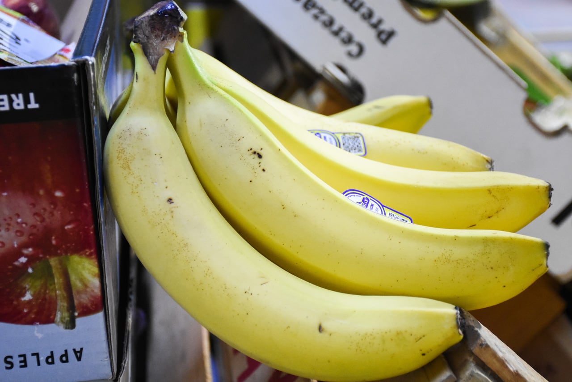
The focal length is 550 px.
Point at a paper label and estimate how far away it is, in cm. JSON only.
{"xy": [375, 205], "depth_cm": 25.2}
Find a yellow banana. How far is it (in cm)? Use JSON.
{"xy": [339, 221], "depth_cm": 22.9}
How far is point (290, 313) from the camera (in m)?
0.22
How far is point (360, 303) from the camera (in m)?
0.23
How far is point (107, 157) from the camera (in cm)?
22.1
